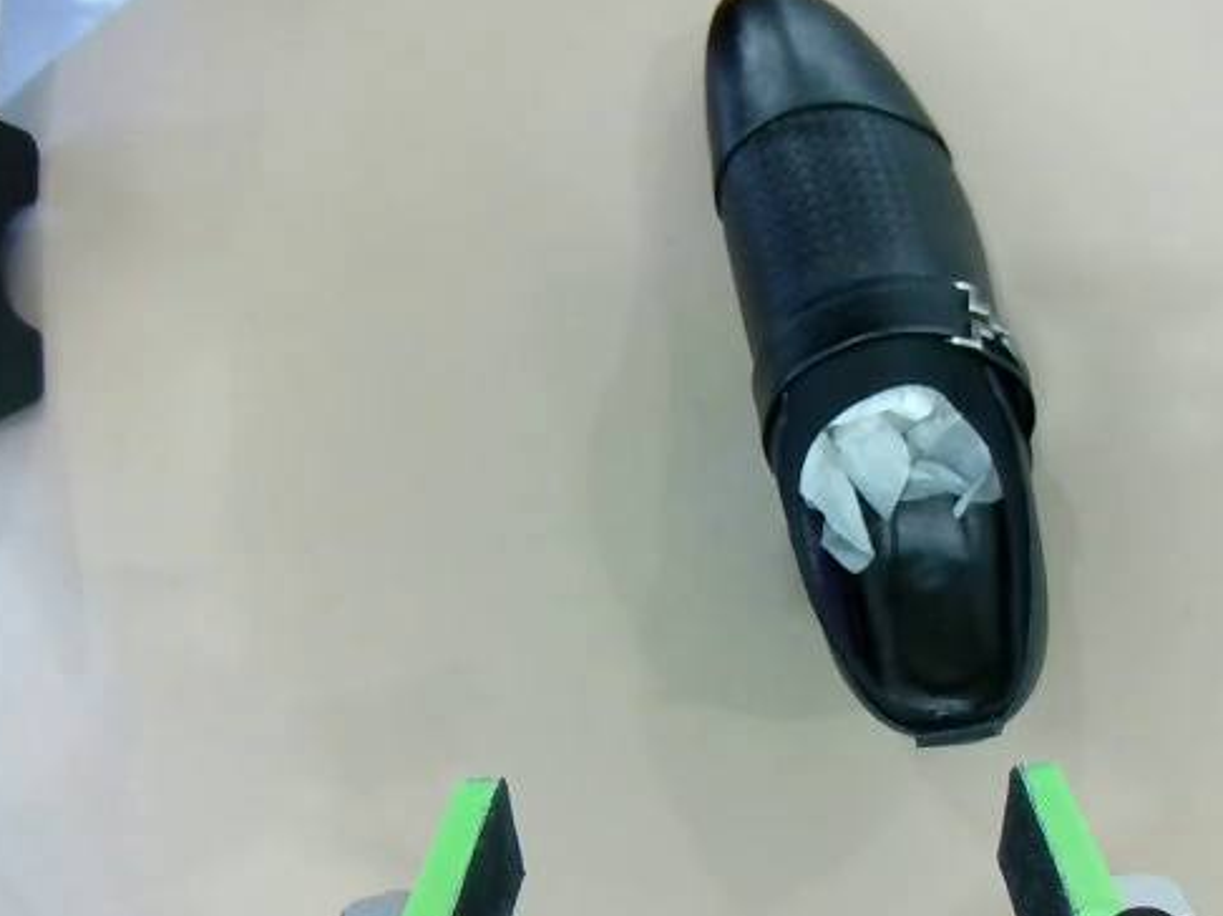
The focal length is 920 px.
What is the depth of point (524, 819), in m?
0.390
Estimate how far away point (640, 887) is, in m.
0.385
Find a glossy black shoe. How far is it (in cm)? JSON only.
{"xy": [851, 230], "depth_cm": 26.6}
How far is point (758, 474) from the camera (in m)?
0.349
